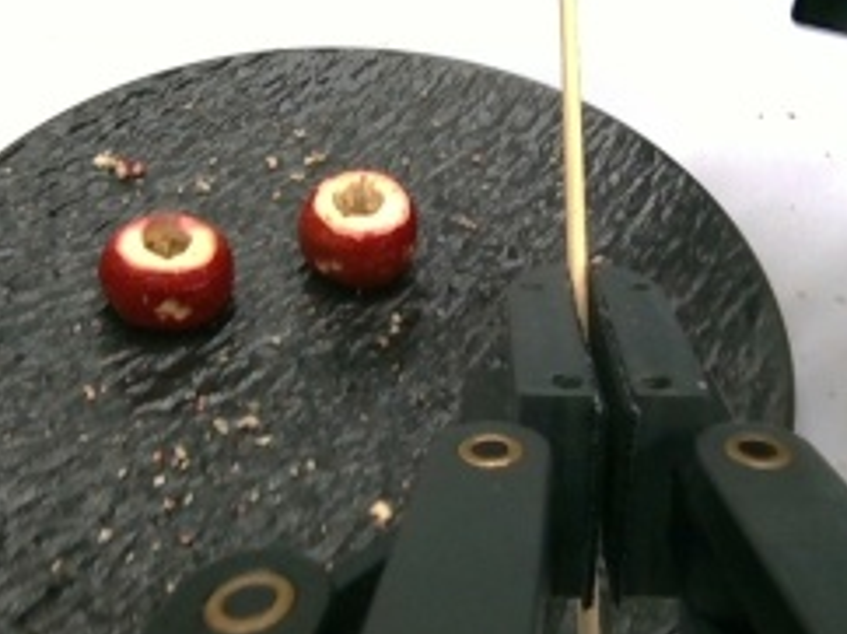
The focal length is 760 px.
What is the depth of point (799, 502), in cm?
6.2
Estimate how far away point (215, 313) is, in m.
0.182
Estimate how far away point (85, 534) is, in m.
0.137
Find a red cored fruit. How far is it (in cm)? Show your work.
Position in the image: (169, 253)
Opposite edges: (166, 215), (166, 327)
Span in the image = 327 - 215 = 112 px
Real span ≈ 2.7 cm
Distance from the camera = focal length × real span / span in the image = 760 × 2.7 / 112 = 18.3 cm
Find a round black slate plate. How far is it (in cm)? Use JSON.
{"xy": [99, 453], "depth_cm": 15.1}
